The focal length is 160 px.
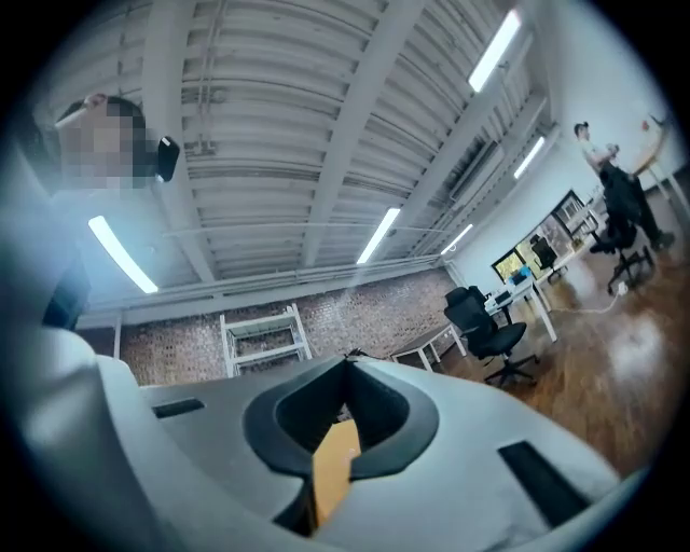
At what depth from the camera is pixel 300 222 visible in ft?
7.388

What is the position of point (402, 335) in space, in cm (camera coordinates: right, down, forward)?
(114.6, 137.3, 314.9)

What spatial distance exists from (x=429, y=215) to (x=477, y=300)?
2352 millimetres

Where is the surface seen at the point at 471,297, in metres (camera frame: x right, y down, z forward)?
(1.486, 0.326, 1.659)

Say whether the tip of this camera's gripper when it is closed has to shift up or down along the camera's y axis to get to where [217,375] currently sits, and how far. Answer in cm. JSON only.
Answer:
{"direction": "down", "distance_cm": 143.5}

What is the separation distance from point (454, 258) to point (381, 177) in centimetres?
440.6

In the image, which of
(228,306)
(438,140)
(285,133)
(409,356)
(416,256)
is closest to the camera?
(285,133)

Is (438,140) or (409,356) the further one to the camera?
(409,356)

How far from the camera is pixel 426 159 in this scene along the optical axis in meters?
2.042

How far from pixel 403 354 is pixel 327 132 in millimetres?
3259

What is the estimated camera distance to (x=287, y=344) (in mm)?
2325

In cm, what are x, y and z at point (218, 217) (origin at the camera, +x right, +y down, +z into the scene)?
(-155.9, -63.6, 161.0)

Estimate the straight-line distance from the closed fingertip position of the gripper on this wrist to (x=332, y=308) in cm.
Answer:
297.1

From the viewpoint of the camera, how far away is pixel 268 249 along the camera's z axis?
2.422 meters

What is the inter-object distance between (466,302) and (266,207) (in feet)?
8.757

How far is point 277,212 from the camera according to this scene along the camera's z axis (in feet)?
6.436

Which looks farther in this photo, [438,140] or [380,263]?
[380,263]

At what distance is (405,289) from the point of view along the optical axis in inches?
156.40

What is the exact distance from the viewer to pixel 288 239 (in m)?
2.426

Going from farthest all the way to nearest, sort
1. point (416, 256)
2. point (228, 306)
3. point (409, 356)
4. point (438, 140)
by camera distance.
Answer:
point (416, 256), point (409, 356), point (228, 306), point (438, 140)

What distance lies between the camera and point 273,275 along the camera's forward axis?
2.353 m

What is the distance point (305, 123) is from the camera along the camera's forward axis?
3.976ft

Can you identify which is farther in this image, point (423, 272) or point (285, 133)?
point (423, 272)

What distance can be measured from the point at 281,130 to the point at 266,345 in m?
2.725

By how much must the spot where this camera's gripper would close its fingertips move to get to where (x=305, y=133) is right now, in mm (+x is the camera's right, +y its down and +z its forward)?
(-404, -1395, 1185)

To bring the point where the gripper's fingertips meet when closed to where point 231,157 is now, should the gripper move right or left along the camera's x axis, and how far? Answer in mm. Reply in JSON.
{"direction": "left", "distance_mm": 1107}

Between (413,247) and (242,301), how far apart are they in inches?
166.64
